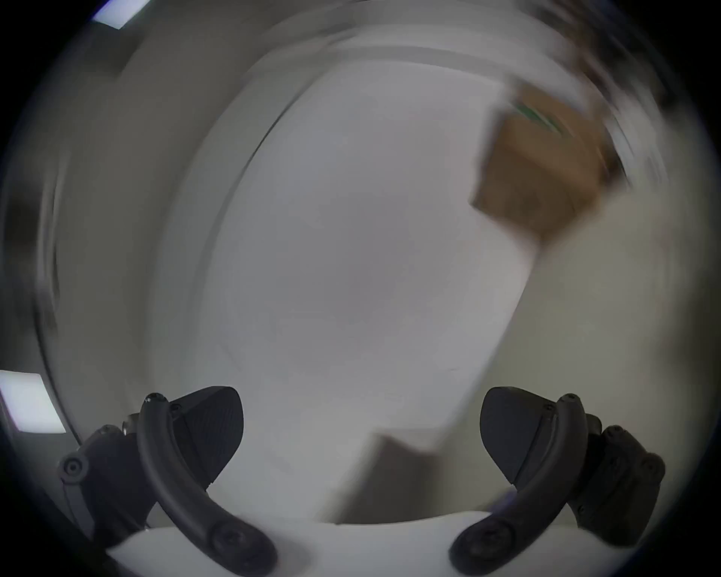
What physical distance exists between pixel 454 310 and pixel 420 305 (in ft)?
0.647

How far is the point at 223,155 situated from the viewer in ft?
6.686

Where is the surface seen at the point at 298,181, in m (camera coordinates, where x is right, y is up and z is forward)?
(-0.507, 0.885, 1.556)

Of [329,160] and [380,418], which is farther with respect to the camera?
[329,160]

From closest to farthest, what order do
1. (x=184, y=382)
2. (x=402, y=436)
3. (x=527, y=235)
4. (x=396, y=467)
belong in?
(x=396, y=467) < (x=527, y=235) < (x=402, y=436) < (x=184, y=382)

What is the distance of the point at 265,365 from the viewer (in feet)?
5.342

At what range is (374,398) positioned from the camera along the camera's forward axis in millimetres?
1261

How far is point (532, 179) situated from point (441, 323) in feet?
2.834

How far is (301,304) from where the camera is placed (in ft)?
4.896

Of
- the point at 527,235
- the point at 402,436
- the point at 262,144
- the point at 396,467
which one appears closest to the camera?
the point at 396,467

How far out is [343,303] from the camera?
136.7cm

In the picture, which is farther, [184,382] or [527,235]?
[184,382]

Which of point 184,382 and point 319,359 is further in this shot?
point 184,382

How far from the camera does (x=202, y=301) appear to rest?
207.5cm

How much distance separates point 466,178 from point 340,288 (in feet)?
3.489

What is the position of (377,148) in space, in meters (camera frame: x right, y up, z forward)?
(0.120, 1.012, 1.312)

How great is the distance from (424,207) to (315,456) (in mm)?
2070

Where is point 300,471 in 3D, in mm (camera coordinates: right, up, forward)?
(-563, -1710, 1477)

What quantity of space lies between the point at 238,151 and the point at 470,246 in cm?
267.0

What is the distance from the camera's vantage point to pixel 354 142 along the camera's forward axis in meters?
1.381

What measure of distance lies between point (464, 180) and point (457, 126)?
473 mm

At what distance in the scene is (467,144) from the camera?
108.1cm

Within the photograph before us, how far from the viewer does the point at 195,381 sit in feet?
7.167
